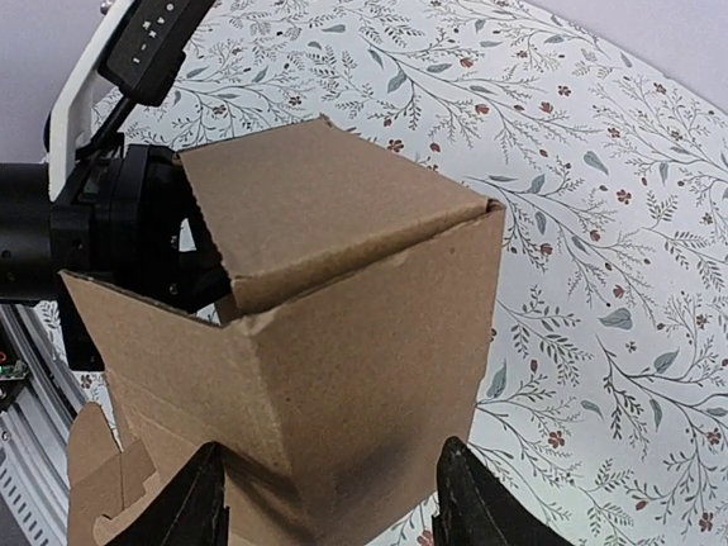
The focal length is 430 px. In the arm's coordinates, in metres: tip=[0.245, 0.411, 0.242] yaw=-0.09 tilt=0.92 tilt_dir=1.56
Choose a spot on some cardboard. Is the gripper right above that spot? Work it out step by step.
Cardboard: at (341, 369)
Where the gripper would land: (329, 461)
Offset right in the picture ≈ 0.005 m
Offset up in the picture ≈ 0.019 m
Picture right, in the arm's axes = (cos(yaw), sin(yaw)) = (cos(-0.09), sin(-0.09)) = (0.996, -0.090)
Picture up, in the arm's axes = (-sin(yaw), cos(yaw)) = (0.090, 0.996)
Move = offset right · picture right + offset up · picture up = 0.005 · (0.996, -0.090) + 0.019 · (0.090, 0.996) = (0.007, 0.018) m
New position = tip + move = (0.245, 0.411) + (0.007, 0.018) = (0.252, 0.429) m
Length of the move = √(0.007² + 0.018²) = 0.019 m
Lined up (within 0.02 m)? 0.019 < 0.02, so yes
